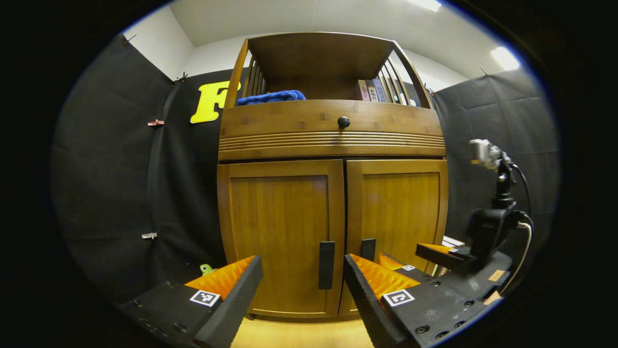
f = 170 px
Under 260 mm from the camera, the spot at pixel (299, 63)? No
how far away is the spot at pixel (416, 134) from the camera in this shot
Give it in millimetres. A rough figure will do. From the viewpoint of this photo, the spot at pixel (416, 134) is 357 mm away.
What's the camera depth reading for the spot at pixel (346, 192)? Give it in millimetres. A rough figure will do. The spot at pixel (346, 192) sits 364 mm from the camera.
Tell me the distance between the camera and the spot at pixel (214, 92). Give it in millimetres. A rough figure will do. The distance from the camera to the spot at pixel (214, 92) comes out to 813 mm.
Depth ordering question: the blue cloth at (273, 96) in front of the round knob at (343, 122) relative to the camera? No
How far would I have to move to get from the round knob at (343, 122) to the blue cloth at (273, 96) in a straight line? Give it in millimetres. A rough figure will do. Taking depth into account, the round knob at (343, 122) and the blue cloth at (273, 96) are 220 mm apart.
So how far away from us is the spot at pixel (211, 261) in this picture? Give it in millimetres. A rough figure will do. The range from the camera to the spot at pixel (211, 261) is 767 mm.
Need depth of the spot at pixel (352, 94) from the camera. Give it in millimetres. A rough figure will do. The spot at pixel (352, 94) sits 787 mm from the camera.
